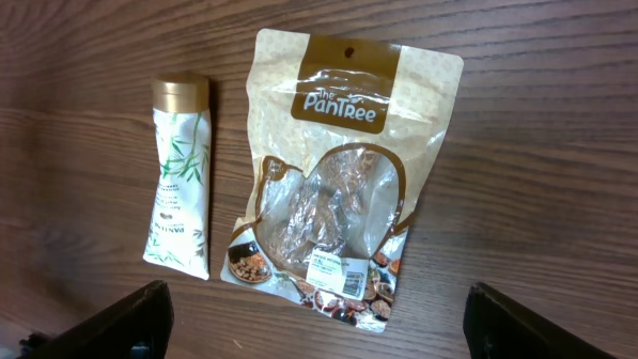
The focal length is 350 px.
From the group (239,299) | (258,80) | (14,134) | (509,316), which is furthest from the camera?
(14,134)

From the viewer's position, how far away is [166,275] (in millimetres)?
408

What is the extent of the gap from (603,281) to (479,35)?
0.19m

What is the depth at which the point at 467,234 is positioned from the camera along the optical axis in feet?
0.87

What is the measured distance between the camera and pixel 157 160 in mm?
370

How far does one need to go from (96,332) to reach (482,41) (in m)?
0.26

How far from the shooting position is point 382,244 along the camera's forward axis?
10.91 inches

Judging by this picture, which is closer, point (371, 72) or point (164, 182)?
point (371, 72)

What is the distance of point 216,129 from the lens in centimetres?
33.2

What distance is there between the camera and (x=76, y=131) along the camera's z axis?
41.0cm

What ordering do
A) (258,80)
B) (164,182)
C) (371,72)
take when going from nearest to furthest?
(371,72)
(258,80)
(164,182)

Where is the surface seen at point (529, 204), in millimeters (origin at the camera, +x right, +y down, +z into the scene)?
(149, 18, 245)

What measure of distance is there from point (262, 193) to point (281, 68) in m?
0.11

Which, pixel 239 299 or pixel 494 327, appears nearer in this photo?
pixel 494 327

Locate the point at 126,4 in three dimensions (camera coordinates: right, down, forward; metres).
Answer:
(-0.192, -0.175, 0.339)

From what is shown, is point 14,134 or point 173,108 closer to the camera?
point 173,108

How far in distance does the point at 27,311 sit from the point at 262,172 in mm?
541

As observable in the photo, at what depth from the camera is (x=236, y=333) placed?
0.39m

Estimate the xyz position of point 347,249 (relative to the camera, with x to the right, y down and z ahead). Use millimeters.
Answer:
(23, 57, 282)

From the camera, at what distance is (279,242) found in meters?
0.30

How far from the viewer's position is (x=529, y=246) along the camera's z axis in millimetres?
252

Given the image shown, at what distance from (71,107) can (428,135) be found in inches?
16.01

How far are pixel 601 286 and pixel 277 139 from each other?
10.06 inches
